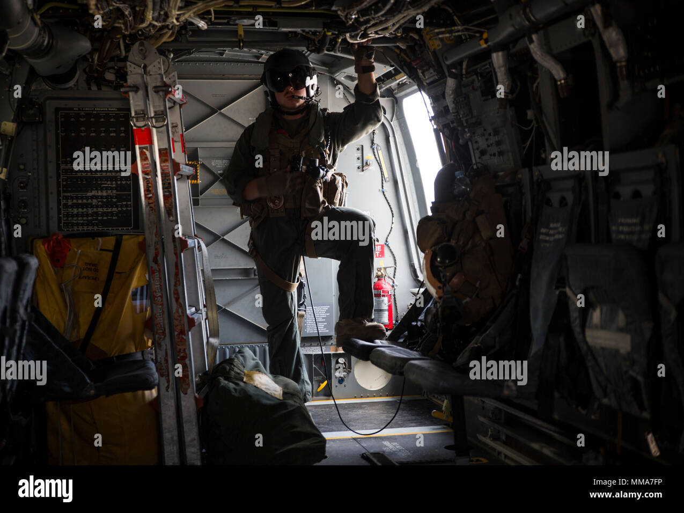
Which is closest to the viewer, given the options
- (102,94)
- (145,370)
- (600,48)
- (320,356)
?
(600,48)

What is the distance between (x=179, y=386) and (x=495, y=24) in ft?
9.72

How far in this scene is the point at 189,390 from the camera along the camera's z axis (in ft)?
11.9

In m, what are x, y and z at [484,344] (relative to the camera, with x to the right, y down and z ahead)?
(0.81, 0.50, 3.25)

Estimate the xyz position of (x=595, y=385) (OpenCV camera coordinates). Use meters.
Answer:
(1.20, 0.61, 2.73)

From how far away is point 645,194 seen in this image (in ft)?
8.59

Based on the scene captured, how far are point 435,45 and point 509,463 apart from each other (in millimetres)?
2879

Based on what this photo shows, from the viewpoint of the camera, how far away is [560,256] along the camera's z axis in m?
3.00

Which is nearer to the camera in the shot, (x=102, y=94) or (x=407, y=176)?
(x=102, y=94)

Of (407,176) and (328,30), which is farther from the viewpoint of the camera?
(407,176)

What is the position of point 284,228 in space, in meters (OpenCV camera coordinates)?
(-0.44, -0.22, 4.39)

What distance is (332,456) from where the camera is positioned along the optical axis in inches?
159

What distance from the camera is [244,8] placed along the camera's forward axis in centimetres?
392

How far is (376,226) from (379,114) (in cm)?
229

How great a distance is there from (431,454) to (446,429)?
69cm

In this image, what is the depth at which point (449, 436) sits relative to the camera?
451 cm

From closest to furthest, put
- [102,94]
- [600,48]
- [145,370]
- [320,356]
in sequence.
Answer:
[600,48] < [145,370] < [102,94] < [320,356]

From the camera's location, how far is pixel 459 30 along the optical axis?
3.84 m

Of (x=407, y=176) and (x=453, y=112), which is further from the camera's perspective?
(x=407, y=176)

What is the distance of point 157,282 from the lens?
363cm

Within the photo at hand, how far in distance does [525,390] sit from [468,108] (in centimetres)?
215

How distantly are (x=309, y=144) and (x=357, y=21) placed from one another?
0.95 meters

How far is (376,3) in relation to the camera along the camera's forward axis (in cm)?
360
